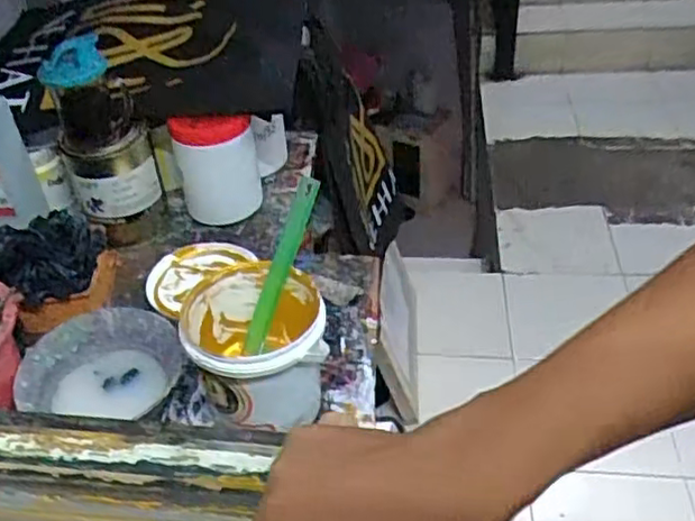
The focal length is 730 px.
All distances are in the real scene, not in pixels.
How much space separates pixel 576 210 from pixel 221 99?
4.559ft

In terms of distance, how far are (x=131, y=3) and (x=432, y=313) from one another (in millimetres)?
1103

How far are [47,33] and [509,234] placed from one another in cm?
146.9

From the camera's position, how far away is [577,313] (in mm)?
2126

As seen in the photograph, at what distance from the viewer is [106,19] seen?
1052 mm

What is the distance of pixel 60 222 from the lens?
75.0 centimetres

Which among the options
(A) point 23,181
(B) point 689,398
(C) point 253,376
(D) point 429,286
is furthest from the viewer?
(D) point 429,286

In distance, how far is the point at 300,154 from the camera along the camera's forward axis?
3.485 ft

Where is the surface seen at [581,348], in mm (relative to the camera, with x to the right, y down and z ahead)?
(109, 41, 355)

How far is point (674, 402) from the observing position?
341 millimetres

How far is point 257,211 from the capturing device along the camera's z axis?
0.956 metres

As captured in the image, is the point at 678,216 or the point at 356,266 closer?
the point at 356,266

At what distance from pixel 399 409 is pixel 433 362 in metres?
0.283

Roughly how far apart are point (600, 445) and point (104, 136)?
66.9 cm

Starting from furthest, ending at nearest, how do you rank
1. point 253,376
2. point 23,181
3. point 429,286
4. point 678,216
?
point 678,216, point 429,286, point 23,181, point 253,376

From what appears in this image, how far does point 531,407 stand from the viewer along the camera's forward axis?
33.4 centimetres

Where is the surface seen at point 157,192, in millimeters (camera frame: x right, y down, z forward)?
(-234, -84, 885)

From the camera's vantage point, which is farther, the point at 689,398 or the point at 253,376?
the point at 253,376

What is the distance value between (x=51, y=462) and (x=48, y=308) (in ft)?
1.200

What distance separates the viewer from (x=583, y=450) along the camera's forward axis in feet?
1.052

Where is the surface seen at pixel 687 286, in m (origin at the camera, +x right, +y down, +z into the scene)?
(0.158, 0.012, 0.357)

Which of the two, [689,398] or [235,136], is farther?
[235,136]

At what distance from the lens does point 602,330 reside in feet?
1.178
